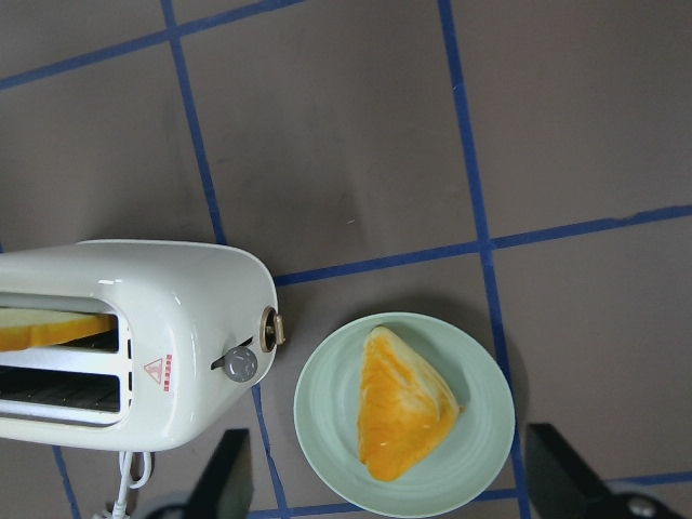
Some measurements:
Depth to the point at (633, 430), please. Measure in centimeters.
44.6cm.
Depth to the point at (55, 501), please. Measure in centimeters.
56.8cm.
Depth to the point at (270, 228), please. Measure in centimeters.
47.0cm.
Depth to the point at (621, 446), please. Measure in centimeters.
45.0cm.
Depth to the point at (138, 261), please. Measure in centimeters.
35.0cm.
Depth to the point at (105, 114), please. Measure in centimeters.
47.7cm.
